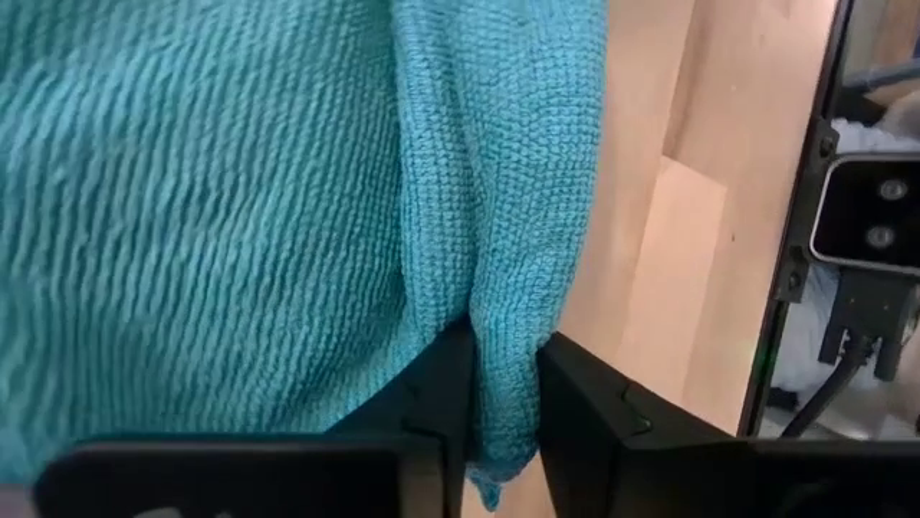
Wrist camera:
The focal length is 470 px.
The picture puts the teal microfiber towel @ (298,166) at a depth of 4 in.
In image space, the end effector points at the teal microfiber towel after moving up.
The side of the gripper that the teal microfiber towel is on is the left.
